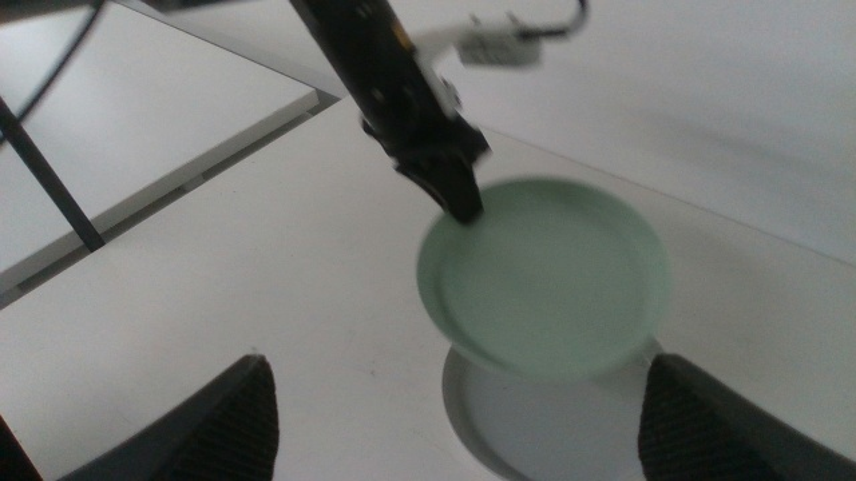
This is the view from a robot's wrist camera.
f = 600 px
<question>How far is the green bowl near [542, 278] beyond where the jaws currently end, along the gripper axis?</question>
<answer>About 30.8 centimeters</answer>
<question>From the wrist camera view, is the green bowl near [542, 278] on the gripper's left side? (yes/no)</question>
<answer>No</answer>
